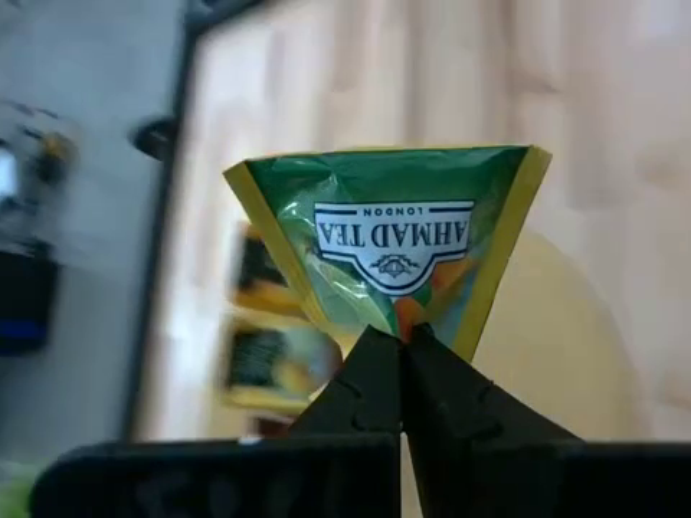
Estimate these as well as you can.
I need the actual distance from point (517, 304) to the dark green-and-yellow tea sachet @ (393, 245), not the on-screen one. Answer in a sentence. The distance is about 24.9 centimeters.
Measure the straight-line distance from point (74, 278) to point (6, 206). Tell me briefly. Around 97.8 centimeters, point to point.
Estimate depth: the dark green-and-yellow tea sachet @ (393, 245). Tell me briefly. About 8.9 centimeters from the camera.
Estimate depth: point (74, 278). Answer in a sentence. It's roughly 247.1 centimeters from the lens.
